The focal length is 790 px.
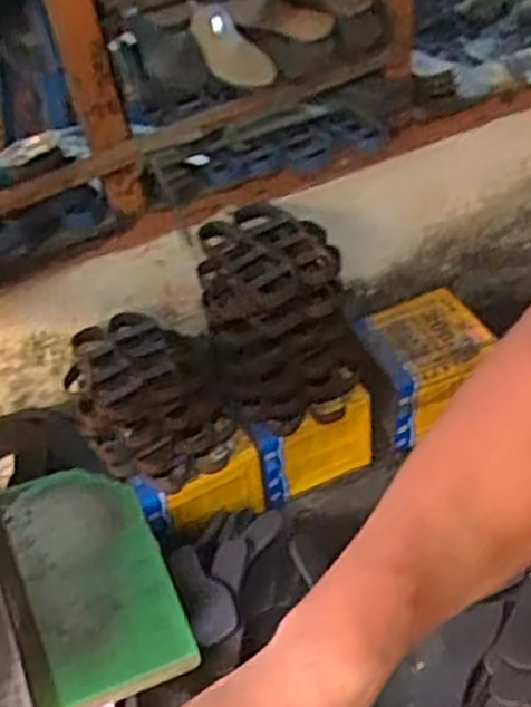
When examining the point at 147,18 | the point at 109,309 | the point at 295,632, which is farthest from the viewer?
the point at 109,309

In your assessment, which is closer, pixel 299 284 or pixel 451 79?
pixel 299 284

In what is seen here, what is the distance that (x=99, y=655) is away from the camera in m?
0.63

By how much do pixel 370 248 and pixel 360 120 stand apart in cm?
28.2

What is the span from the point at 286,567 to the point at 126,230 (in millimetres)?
654

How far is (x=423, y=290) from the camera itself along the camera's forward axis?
1844mm

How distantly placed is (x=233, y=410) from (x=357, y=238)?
45.5cm

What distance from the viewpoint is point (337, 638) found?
0.33 m

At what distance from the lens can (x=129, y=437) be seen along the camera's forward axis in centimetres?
141.7

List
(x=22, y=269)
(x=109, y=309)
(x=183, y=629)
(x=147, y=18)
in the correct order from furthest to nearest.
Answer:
(x=109, y=309) → (x=22, y=269) → (x=147, y=18) → (x=183, y=629)

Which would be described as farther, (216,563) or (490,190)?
(490,190)

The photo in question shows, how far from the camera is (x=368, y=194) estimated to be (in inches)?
63.00

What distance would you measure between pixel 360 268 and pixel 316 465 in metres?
0.43

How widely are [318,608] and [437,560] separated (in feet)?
0.20

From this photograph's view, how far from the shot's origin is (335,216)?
1575mm

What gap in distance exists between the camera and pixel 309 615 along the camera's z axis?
34.6 centimetres

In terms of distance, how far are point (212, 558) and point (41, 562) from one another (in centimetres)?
71.3

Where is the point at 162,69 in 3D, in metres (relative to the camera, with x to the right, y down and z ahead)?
(-0.162, -0.442, 1.305)

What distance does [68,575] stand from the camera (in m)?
0.68

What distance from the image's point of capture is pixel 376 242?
1.69 metres

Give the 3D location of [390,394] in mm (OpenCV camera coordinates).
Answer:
(261, 86, 1638)

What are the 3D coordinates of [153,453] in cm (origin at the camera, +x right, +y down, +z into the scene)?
(-20.4, 18.3, 143.0)

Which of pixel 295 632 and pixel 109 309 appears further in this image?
pixel 109 309
